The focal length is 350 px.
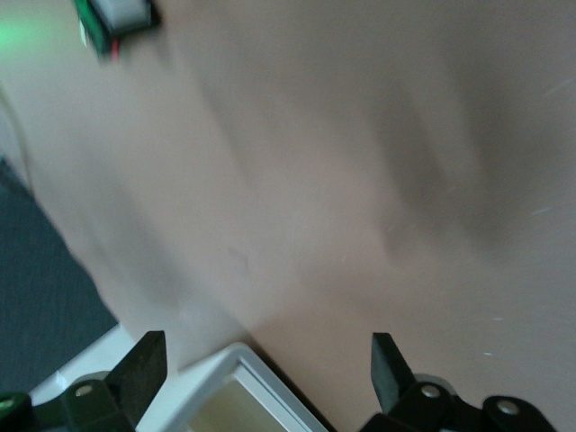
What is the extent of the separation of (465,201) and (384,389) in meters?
0.078

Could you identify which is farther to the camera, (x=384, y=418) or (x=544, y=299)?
(x=544, y=299)

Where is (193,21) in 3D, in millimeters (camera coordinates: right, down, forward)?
(-48, -98, 170)

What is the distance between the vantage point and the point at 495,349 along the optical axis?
0.165 meters

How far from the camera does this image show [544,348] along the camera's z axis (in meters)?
0.148

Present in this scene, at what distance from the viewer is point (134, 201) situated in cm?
32.5

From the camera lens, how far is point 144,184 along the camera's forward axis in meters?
0.294

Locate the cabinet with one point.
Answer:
(236, 387)

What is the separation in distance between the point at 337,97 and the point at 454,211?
2.63 inches

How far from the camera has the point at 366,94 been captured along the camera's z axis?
137 millimetres

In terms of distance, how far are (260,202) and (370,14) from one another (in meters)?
0.119

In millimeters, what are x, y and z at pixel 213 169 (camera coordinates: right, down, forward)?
(-49, -32, 224)

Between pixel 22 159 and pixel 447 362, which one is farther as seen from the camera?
pixel 22 159

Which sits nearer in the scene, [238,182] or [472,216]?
[472,216]

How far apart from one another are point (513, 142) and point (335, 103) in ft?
0.223

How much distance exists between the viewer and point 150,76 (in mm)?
213

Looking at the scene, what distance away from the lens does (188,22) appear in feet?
0.565

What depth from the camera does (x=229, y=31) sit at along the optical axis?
0.160 m

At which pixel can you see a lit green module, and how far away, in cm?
(114, 16), 16.4 cm
